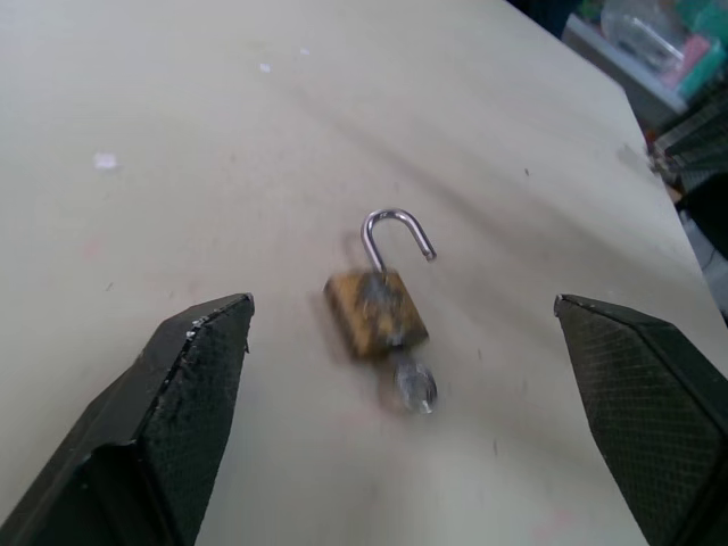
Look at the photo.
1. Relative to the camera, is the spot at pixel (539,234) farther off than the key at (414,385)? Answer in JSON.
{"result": true}
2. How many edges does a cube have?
Twelve edges
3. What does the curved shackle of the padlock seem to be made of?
It seems to be made of shiny, silver-coloured metal.
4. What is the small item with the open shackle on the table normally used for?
It is a padlock, normally used to lock things such as doors, boxes or lockers.
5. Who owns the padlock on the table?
Can't tell from the photo.
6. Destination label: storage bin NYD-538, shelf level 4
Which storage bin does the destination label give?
The label gives storage bin NYD-538.
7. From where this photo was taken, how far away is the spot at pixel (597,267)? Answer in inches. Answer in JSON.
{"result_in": 9.1}
